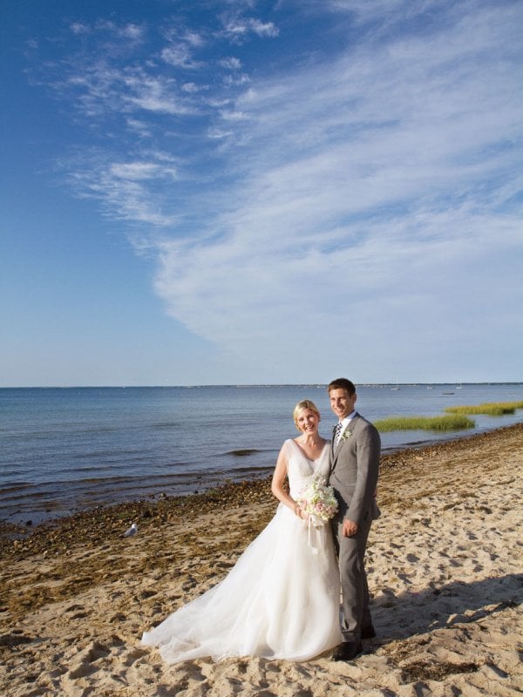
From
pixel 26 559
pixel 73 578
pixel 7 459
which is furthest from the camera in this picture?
pixel 7 459

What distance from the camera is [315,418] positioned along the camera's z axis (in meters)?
4.89

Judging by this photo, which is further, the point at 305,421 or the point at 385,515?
the point at 385,515

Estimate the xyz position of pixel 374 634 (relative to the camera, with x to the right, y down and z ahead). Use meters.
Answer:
(1.06, 2.69, 4.96)

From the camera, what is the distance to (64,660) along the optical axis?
5.01 m

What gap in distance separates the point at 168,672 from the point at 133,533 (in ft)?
22.2

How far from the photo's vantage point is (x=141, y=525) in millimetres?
11781

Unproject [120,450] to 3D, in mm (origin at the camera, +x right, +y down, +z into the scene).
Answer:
(-7007, 5055, 26266)

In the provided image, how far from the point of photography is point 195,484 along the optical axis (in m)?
17.6

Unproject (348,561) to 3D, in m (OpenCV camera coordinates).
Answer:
(0.76, 1.86, 4.60)

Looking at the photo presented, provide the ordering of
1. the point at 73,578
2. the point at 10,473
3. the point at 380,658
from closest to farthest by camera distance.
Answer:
1. the point at 380,658
2. the point at 73,578
3. the point at 10,473

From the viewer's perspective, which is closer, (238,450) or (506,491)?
(506,491)

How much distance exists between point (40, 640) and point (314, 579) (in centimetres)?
318

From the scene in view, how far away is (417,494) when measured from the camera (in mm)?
12883

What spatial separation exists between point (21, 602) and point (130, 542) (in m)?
3.24

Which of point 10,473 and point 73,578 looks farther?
point 10,473

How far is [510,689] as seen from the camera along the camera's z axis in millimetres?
3807

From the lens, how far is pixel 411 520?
380 inches

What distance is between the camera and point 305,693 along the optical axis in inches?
158

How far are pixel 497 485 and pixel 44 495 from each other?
12.7m

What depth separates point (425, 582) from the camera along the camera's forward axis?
6297mm

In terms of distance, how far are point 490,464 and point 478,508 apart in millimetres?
8527

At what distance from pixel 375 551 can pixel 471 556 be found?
1.32 m
